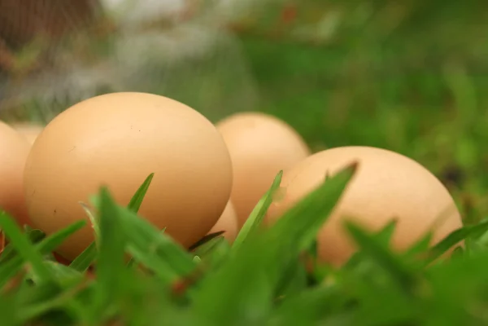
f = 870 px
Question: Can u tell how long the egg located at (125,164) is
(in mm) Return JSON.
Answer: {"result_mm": 59}

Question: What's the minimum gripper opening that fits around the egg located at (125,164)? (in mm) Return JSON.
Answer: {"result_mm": 36}

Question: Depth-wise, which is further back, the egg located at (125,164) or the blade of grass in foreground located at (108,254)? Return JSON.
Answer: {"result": "egg"}

